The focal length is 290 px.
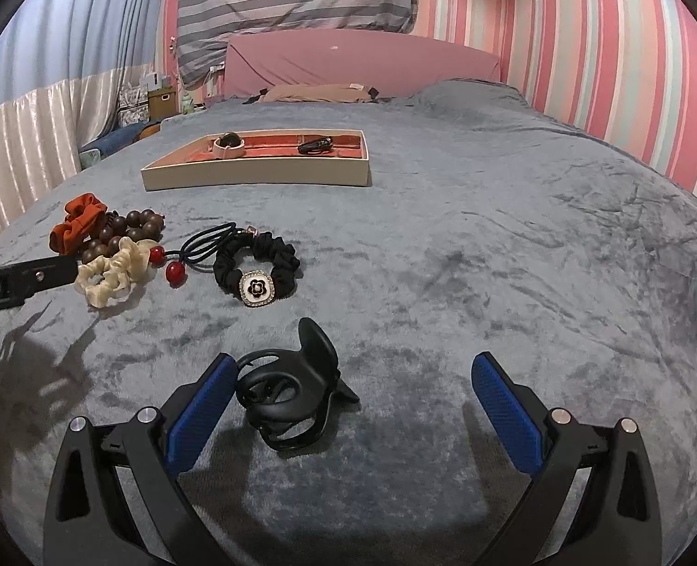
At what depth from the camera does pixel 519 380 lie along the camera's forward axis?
0.467 feet

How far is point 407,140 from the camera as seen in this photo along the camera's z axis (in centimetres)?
61.8

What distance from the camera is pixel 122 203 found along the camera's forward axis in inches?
11.94

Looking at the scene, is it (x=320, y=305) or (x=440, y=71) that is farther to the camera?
(x=440, y=71)

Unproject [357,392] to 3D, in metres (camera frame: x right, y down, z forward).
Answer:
(0.005, 0.056, 0.138)

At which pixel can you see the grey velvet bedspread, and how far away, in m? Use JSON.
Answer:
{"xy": [491, 282], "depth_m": 0.212}

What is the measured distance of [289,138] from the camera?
1.681 feet

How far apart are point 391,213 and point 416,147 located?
0.366 metres

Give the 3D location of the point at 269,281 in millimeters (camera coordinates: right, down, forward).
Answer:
(-52, -1, 183)

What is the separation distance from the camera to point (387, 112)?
3.521 ft

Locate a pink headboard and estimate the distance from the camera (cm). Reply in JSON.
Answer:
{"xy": [361, 60], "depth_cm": 150.6}

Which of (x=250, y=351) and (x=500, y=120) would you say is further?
(x=500, y=120)

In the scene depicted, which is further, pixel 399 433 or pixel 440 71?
pixel 440 71

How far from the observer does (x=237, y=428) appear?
4.51 inches

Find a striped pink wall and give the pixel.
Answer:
[630,74]

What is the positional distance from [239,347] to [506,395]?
135mm

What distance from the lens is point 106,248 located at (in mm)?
184

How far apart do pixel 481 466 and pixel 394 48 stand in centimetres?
217.1

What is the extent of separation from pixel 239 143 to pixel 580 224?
587 millimetres

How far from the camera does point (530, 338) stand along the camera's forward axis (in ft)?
0.553

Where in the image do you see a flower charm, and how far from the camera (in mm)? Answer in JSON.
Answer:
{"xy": [258, 288], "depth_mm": 181}
